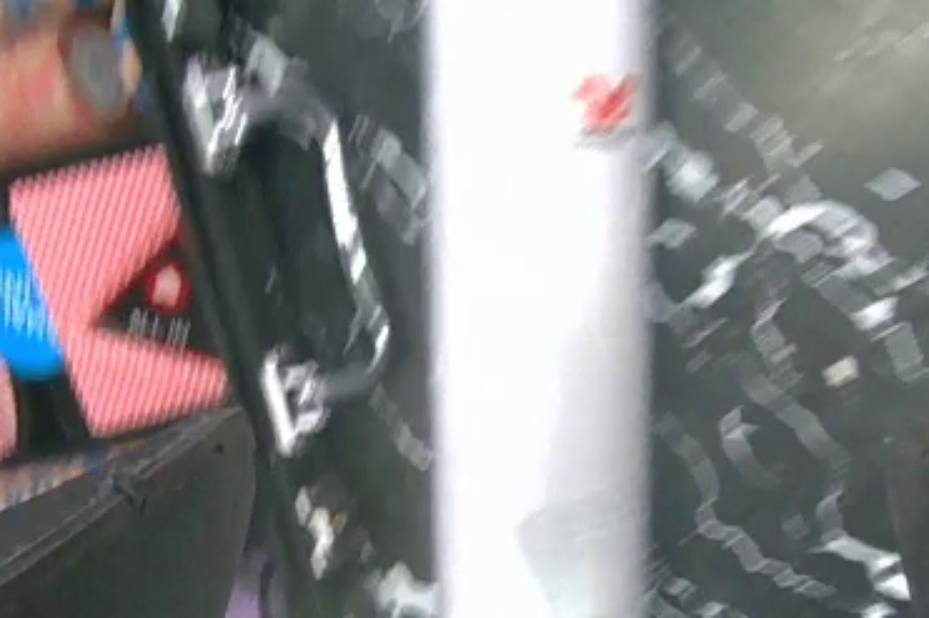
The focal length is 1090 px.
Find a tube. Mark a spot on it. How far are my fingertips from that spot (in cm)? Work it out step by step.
Where the fingertips would meet: at (567, 437), depth ≈ 14.9 cm
Tube: at (539, 36), depth ≈ 28.5 cm
Ahead = object depth - fingertip depth = 28.5 - 14.9 = 13.6 cm
Right of the fingertips ≈ -0.9 cm
Down from the fingertips ≈ -8.9 cm
Distance = √(ahead² + right² + down²) = √(13.6² + (-0.9)² + (-8.9)²) = 16.3 cm
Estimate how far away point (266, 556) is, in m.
0.36
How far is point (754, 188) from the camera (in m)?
0.34
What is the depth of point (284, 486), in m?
0.35
